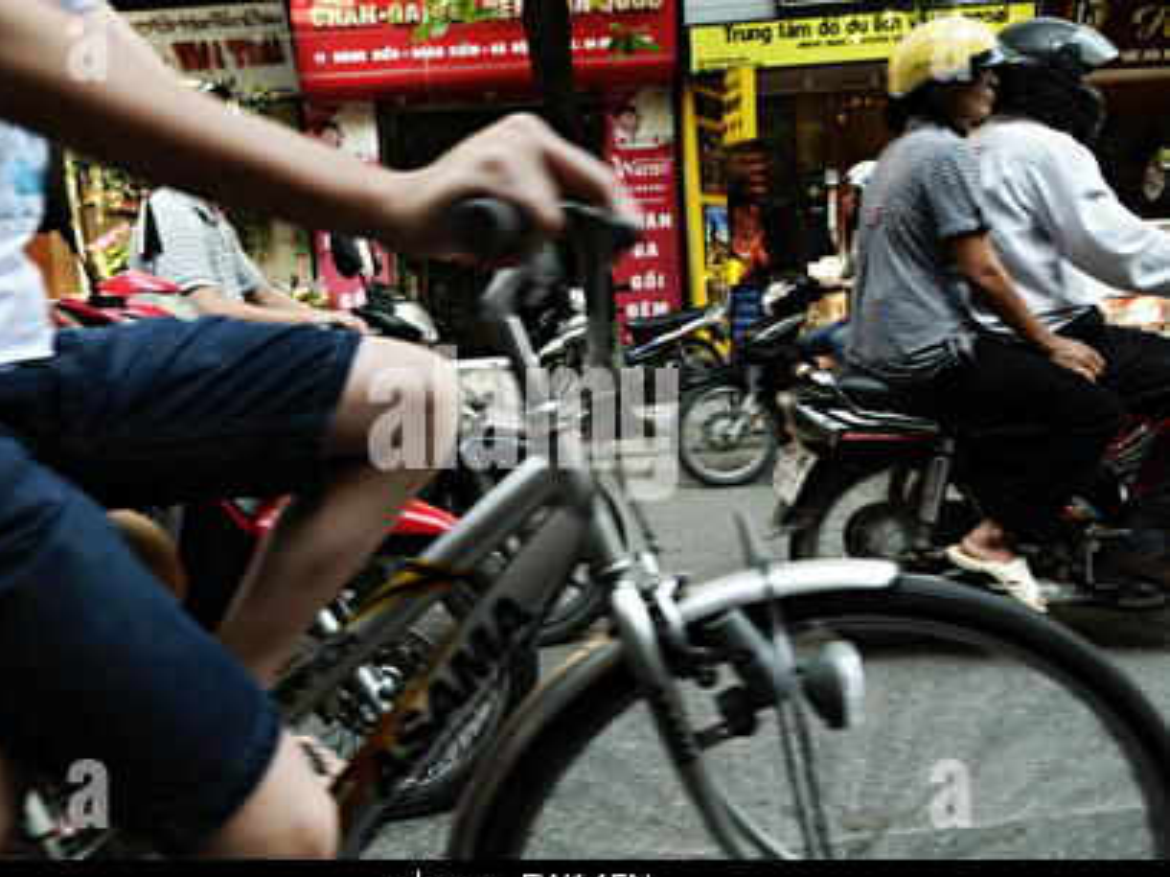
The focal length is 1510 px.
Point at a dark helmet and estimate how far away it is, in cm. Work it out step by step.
Position in the image: (1056, 76)
Endpoints: (1021, 24), (1093, 139)
Span in pixels = √((1093 - 1021)² + (139 - 24)²) = 136 px
Physical span ≈ 32.5 cm
Distance = focal length · physical span / span in pixels = 1510 · 32.5 / 136 = 360.8 cm
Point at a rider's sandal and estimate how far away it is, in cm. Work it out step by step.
Position in the image: (1004, 576)
Endpoints: (950, 547), (1047, 605)
Span in pixels = √((1047 - 950)² + (605 - 547)²) = 113 px
Physical span ≈ 26.7 cm
Distance = focal length · physical span / span in pixels = 1510 · 26.7 / 113 = 356.8 cm
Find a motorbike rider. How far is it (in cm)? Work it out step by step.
Position in the image: (947, 280)
Endpoints: (901, 44), (1044, 602)
Span in pixels = √((1044 - 901)² + (602 - 44)²) = 576 px
Physical span ≈ 135.5 cm
Distance = focal length · physical span / span in pixels = 1510 · 135.5 / 576 = 355.2 cm
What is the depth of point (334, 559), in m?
2.228
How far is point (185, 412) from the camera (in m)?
2.100
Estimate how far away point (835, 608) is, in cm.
214.3
